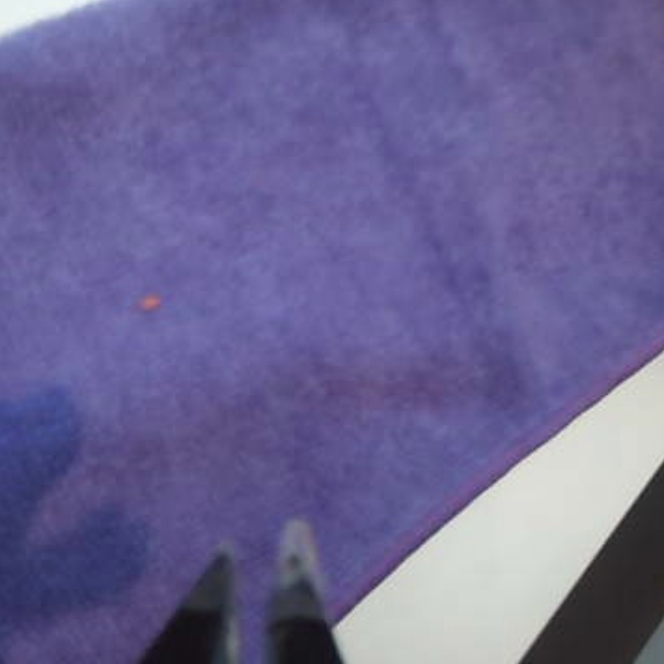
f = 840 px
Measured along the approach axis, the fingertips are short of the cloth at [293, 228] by 11.7 centimeters.
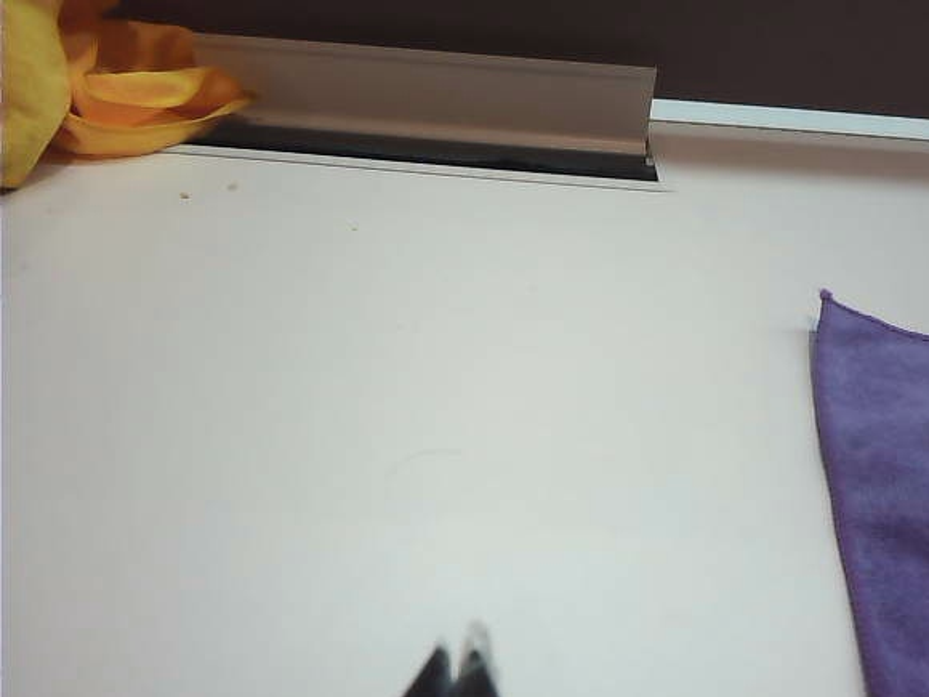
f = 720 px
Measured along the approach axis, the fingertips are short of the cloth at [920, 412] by 22.0 centimeters.
